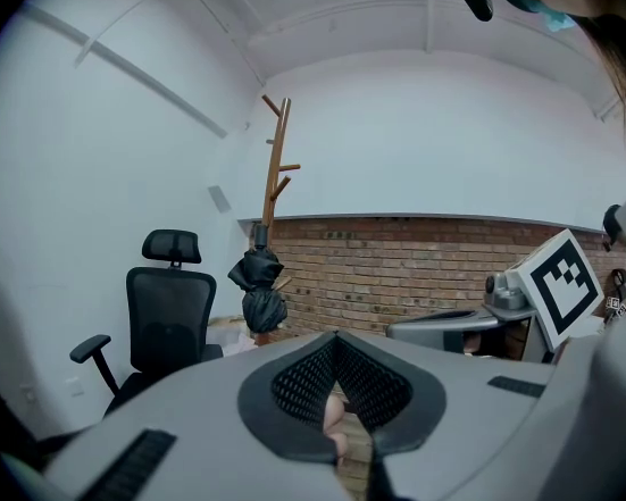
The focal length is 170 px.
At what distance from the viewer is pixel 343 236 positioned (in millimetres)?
1137

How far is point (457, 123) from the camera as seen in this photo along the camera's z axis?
729 mm

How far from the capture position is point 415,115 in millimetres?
841

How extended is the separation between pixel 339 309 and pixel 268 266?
82.0 cm

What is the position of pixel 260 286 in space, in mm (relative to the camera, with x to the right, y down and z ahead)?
(-127, 88, 407)

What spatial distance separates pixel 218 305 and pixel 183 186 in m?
0.881

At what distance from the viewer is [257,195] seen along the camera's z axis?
126.7 centimetres

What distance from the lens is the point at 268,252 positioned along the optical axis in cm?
43.5

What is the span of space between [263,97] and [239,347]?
1394 mm

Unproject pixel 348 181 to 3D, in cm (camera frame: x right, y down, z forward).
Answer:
(21.3, -43.0, 99.9)

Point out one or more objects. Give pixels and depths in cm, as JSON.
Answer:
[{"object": "rack", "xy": [272, 167], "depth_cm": 50.2}, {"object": "umbrella", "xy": [260, 291], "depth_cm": 40.2}]

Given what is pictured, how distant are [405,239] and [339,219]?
0.455 meters

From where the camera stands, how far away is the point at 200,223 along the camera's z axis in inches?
44.73

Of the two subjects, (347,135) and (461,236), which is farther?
(347,135)

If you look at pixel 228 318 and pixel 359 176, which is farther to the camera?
pixel 228 318

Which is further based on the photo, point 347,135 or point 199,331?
point 347,135

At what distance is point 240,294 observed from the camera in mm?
1363

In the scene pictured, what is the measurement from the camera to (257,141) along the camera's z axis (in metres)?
1.335
